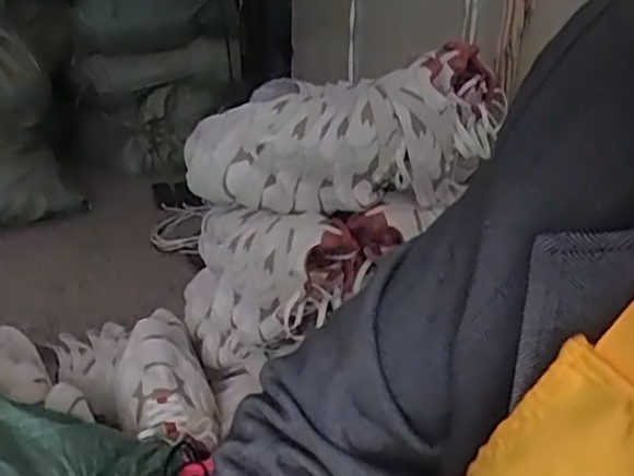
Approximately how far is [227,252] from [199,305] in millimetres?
174

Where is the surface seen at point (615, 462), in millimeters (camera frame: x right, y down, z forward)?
(90, 68, 202)

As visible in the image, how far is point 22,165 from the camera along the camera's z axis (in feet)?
3.301

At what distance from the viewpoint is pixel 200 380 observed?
94.1 cm

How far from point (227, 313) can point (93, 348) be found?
24.0 centimetres

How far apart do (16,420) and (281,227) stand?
371 millimetres

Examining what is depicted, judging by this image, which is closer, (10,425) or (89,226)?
(10,425)

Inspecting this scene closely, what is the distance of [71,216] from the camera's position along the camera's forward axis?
1196mm

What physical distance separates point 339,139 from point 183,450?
1.512 feet

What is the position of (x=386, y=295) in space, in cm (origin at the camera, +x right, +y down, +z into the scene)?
(3.4, 2.8, 33.0)

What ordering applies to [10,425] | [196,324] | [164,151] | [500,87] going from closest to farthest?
[10,425]
[500,87]
[196,324]
[164,151]

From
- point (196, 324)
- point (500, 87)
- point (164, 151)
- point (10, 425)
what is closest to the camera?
point (10, 425)

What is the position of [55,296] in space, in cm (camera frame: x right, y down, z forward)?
(-43.9, 9.8, 112.0)

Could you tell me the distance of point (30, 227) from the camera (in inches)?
46.08

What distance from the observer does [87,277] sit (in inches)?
44.08

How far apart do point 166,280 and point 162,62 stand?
0.450m

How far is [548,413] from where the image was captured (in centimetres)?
21.9

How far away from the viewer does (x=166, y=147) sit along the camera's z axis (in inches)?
45.47

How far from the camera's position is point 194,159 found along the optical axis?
0.821 meters

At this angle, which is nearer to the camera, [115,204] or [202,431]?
[202,431]

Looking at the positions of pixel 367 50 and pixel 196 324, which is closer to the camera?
pixel 196 324

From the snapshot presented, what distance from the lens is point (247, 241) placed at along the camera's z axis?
2.730 ft

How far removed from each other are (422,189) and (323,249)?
5.49 inches
